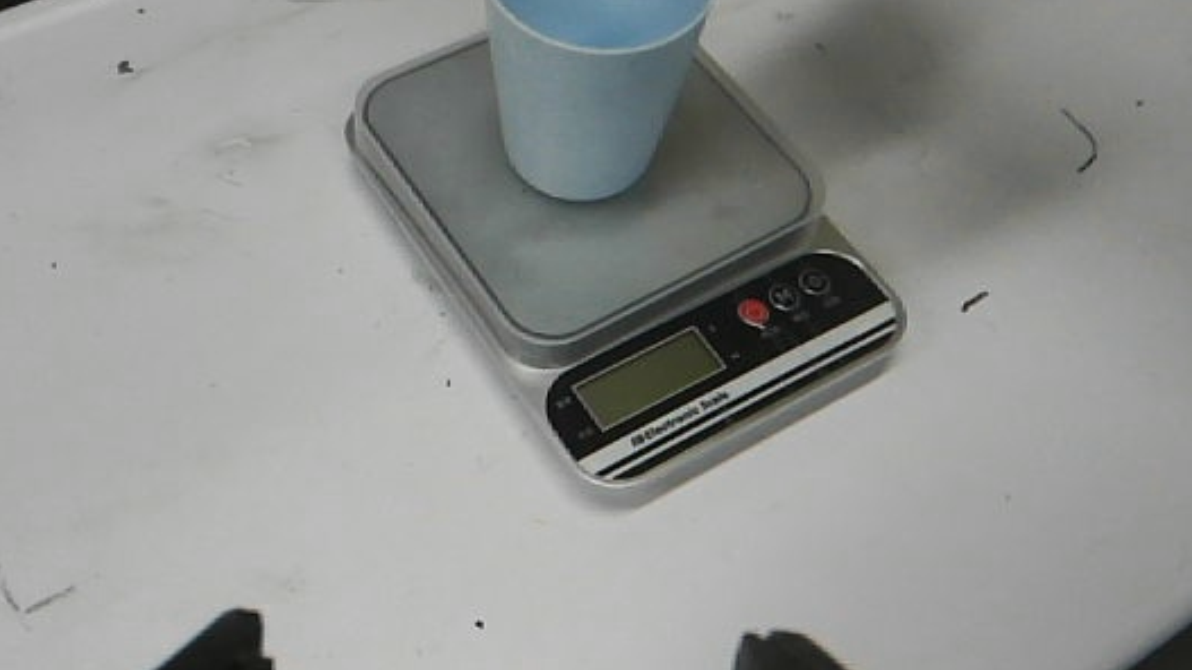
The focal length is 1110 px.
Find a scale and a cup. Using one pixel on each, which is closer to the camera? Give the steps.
Scale: pixel (670, 320), depth ≈ 41.0 cm
Cup: pixel (564, 87), depth ≈ 35.5 cm
Compare the depths: 35.5 < 41.0
Closer to the camera: cup
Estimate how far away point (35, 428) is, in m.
0.40
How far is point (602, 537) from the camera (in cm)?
39.0
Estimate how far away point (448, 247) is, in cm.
40.5
